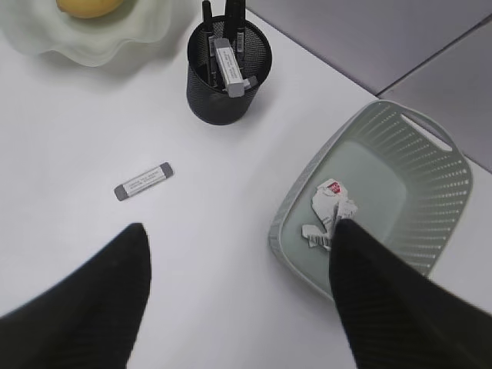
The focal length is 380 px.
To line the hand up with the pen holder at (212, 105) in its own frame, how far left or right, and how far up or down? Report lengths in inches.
left: 1.1; down: 1.1

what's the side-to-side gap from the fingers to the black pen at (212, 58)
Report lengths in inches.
left: 1.0

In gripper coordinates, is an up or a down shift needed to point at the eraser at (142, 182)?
down

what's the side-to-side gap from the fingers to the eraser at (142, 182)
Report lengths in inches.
left: 4.1

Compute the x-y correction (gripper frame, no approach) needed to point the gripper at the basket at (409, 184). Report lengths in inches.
right: 8.1; down: 5.2

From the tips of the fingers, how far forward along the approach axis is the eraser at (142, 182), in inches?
10.4

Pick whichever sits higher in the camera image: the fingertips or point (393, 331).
the fingertips

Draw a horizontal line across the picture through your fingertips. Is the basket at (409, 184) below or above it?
above

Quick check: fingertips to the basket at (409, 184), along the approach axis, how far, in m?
0.306

